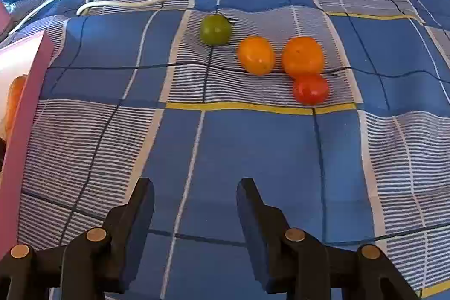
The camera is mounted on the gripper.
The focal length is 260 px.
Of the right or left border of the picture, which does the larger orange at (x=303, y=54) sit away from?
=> left
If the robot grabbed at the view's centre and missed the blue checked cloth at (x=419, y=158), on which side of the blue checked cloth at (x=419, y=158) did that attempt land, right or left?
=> left
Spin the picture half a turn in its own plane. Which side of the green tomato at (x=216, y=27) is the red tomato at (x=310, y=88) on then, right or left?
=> left
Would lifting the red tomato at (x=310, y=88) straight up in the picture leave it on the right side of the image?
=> yes
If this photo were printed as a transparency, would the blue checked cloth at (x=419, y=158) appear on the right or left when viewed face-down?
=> left
